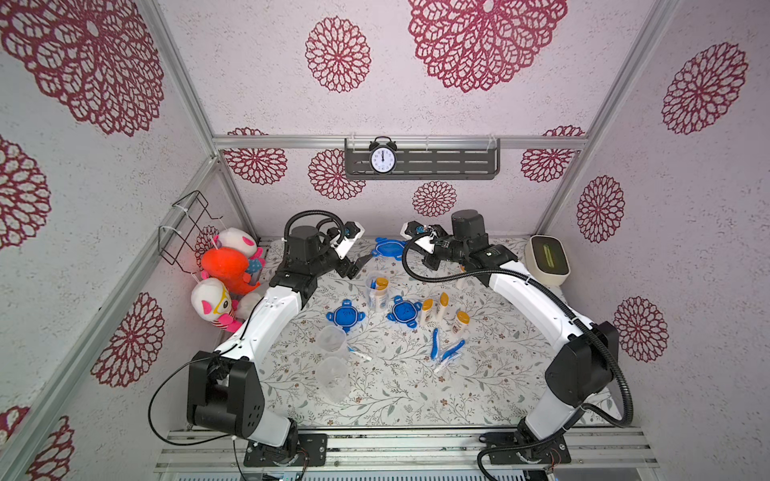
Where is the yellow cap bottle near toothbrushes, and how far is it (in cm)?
(444, 297), 92.3 cm
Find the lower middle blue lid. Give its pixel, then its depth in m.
(406, 312), 1.020 m
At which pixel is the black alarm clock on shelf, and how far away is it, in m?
(383, 150), 0.908 m
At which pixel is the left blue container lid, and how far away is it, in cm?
(347, 316), 101.2 cm
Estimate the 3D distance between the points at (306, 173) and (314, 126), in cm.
17.9
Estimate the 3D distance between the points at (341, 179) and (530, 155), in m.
0.656
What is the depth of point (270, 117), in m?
0.903
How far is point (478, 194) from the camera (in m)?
1.135
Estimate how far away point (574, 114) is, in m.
0.906
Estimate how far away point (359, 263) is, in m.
0.732
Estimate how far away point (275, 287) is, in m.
0.589
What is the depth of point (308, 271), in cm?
64.5
